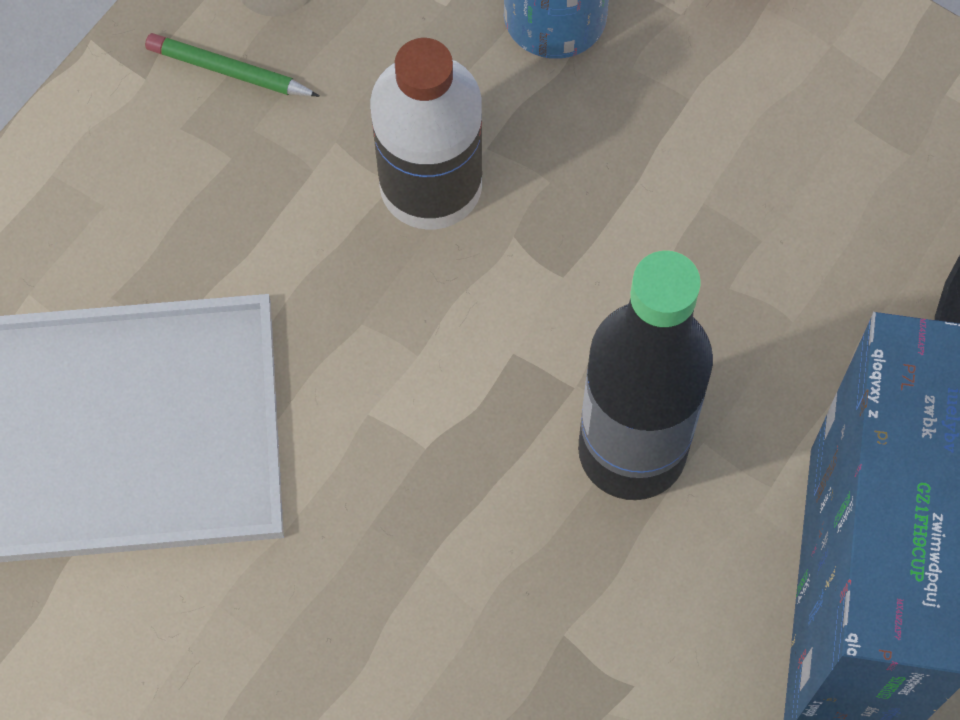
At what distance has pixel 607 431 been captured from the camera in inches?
40.52

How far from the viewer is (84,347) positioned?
1145 mm

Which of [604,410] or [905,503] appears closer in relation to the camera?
[905,503]

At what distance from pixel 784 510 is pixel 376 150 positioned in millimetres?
296

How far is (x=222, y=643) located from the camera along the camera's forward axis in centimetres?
108.7

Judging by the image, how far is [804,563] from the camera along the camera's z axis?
1.076 m

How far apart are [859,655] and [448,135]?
362mm

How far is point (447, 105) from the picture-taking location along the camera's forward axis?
1.069 metres

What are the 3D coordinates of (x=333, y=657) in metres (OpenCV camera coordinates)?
(-0.077, 0.157, 1.084)

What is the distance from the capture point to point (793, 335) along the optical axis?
1.148m

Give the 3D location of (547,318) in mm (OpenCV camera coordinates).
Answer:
(38, -23, 1153)

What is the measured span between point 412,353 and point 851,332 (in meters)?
0.246

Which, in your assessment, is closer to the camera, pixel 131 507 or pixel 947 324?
pixel 947 324

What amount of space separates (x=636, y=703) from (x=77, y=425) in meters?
0.340

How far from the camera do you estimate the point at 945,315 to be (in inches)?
43.66

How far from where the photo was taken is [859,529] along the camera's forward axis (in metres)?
0.902

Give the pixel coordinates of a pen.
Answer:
(226, 66)
